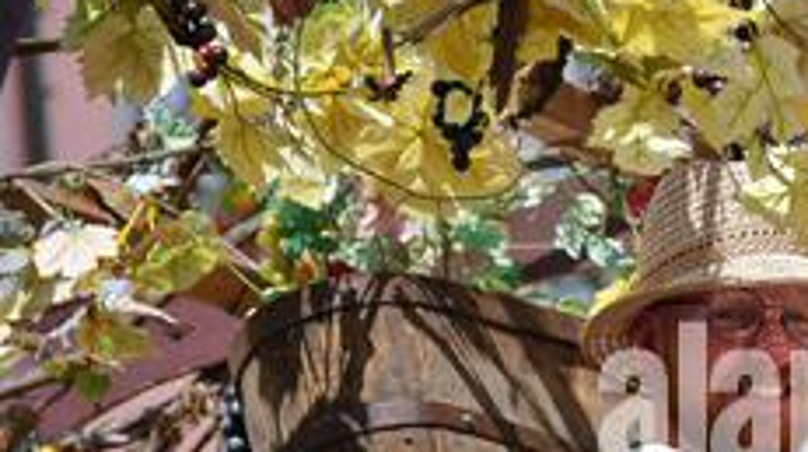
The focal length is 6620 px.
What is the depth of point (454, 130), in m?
6.007
